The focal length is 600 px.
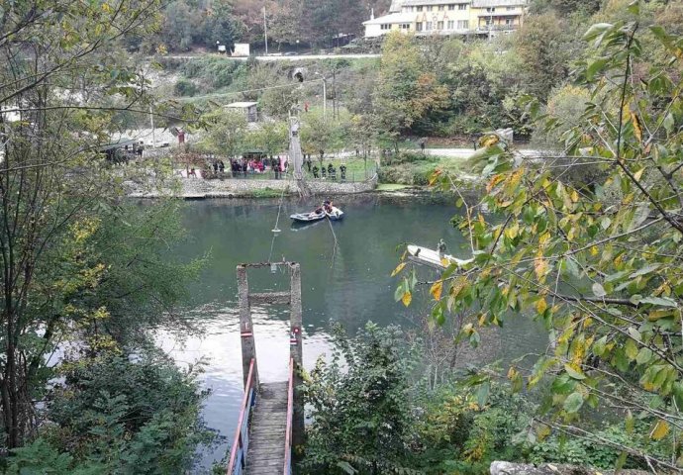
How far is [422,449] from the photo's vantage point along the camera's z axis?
32.0 ft

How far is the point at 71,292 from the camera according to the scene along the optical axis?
10969 mm

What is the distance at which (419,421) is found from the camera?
9.78 m

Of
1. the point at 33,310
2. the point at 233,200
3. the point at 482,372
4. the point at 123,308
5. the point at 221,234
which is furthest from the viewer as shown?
the point at 233,200

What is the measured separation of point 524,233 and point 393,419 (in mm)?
6746

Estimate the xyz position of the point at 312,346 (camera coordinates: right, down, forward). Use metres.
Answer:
(-0.74, 2.79, 15.41)

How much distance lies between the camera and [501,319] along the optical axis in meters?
3.47

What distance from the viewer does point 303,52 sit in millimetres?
57031

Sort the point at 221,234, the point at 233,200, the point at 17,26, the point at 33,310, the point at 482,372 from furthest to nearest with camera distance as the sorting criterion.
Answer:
the point at 233,200 > the point at 221,234 > the point at 33,310 > the point at 17,26 > the point at 482,372

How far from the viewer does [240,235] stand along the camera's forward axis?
24.9m

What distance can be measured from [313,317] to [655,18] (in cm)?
1968

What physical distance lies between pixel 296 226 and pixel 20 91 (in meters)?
21.1

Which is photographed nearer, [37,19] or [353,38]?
[37,19]

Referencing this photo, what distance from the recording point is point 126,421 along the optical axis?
10.2 metres

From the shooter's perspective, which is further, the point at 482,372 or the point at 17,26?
the point at 17,26

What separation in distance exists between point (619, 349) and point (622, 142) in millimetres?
1483

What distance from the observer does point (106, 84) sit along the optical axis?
546 cm

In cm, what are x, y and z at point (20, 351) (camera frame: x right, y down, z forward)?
(-477, 170, 897)

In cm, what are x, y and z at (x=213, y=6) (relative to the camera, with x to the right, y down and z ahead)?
(-1129, -2037, 5322)

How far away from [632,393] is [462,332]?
6409 millimetres

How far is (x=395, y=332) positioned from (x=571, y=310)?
6.32 meters

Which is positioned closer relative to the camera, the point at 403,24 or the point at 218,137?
the point at 218,137

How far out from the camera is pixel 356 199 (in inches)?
1164
